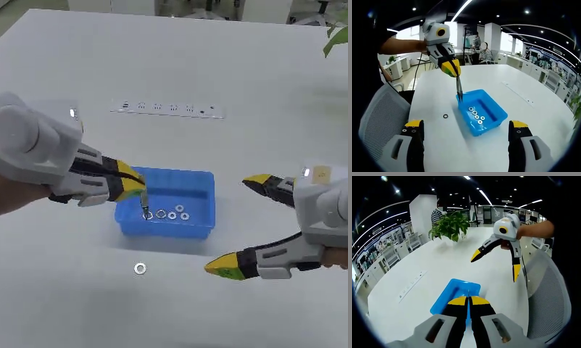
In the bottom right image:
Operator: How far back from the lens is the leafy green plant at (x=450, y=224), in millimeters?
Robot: about 562 mm
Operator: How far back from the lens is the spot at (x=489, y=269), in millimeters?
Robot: about 402 mm
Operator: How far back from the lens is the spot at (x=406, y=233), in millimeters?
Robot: about 2296 mm
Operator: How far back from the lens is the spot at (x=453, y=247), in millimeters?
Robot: about 720 mm
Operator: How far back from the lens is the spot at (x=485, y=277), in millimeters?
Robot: about 360 mm
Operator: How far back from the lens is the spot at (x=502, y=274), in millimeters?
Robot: about 363 mm
